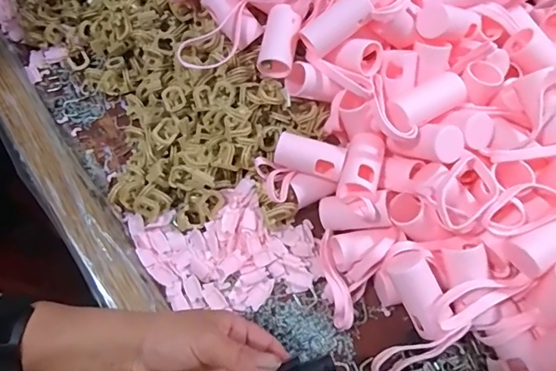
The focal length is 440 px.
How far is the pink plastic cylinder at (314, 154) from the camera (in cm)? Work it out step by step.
Edges: (276, 146), (343, 166)
Physical size: about 6.4 cm
Size in the image = sqrt((343 - 276)^2 + (166 - 146)^2) = 70 px
Depth = focal length * physical size / size in the image = 440 * 6.4 / 70 = 40.2 cm
